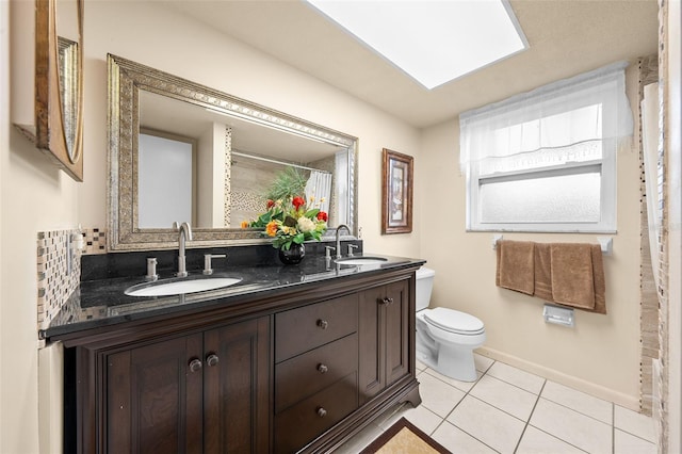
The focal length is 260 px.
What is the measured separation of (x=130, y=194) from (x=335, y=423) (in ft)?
4.88

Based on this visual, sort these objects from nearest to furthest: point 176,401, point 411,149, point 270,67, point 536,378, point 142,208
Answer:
point 176,401
point 142,208
point 270,67
point 536,378
point 411,149

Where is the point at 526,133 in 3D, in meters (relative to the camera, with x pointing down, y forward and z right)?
(-0.75, 2.12, 1.49)

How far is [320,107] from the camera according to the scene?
1995 millimetres

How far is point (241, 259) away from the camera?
1.59 meters

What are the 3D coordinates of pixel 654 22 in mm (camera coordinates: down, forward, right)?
(-1072, 1392, 1648)

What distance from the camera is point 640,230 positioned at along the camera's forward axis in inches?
67.0

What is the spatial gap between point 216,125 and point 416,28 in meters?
1.26

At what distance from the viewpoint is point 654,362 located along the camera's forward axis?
4.81 ft

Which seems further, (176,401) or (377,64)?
(377,64)

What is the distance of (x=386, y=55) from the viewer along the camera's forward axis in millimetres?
1714

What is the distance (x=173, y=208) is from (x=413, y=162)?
2221mm

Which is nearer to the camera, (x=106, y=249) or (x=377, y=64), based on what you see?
(x=106, y=249)

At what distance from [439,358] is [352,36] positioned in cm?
236

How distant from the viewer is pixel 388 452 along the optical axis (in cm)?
138

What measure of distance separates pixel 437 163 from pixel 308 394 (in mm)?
2389

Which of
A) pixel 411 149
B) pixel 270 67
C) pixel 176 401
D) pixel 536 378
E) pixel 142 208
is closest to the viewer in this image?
pixel 176 401

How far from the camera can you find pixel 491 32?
1.51m

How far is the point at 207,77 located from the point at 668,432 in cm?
207

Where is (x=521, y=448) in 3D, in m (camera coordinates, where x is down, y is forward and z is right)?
(1.18, 1.41, 0.96)

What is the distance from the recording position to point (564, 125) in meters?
1.96

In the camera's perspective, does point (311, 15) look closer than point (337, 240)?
Yes

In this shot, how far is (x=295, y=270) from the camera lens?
4.79ft
